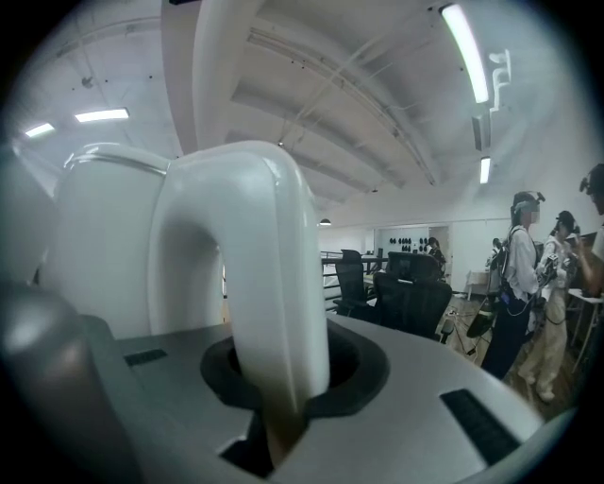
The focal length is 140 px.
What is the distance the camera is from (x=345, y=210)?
6188mm

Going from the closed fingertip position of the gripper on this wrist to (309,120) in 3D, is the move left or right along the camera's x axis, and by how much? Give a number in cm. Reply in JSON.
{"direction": "right", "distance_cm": 13.7}

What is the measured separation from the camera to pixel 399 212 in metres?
4.615

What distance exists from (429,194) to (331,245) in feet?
14.666

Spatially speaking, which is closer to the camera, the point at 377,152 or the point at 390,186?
the point at 377,152

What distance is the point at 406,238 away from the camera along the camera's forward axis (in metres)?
4.902

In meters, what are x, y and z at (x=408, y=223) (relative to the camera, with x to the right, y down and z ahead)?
(3.782, -0.577, 4.399)

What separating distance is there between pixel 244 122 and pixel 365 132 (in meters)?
2.640

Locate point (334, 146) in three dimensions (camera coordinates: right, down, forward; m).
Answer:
(0.819, -2.375, 3.225)

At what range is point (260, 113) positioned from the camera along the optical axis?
88.13 inches

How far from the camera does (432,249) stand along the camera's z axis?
273.5 centimetres

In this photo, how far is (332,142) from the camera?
2.761 metres

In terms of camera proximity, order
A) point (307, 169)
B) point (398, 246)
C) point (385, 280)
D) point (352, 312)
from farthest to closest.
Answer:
point (398, 246) → point (307, 169) → point (352, 312) → point (385, 280)

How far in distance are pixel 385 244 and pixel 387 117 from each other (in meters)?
4.687

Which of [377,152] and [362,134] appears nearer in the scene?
[362,134]

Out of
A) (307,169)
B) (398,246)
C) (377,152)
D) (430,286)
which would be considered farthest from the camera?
(398,246)

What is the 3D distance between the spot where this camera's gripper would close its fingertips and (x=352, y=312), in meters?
1.461

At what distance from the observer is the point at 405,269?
28.18 inches

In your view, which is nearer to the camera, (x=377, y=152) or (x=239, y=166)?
(x=239, y=166)

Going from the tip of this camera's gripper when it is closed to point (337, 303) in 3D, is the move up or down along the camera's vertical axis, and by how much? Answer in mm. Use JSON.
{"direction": "down", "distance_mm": 593}

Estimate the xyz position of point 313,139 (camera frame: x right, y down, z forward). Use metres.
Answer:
(0.270, -2.417, 3.013)

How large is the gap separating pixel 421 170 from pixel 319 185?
143.94 inches

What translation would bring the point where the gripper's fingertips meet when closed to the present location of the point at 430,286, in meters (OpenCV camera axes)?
(0.716, 0.208, 0.500)

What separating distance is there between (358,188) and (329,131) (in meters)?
3.178

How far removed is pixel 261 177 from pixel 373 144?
3967mm

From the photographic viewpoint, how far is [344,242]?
6138 mm

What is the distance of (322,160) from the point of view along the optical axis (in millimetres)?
3920
